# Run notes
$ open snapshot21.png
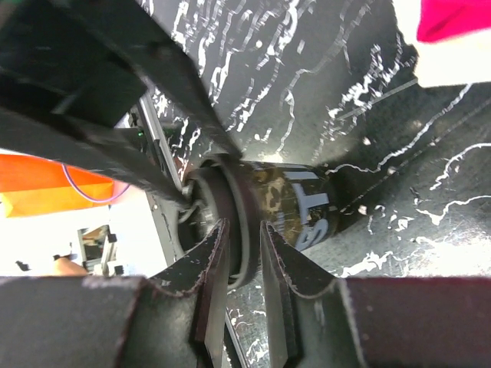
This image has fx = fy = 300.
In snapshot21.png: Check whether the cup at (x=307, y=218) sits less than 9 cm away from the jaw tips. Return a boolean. true
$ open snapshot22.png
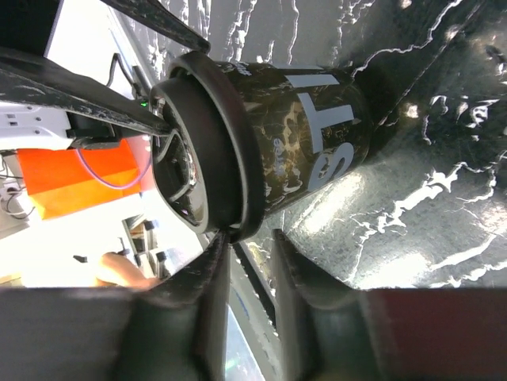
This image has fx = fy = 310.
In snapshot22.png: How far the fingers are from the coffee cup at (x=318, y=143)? 5.2 cm
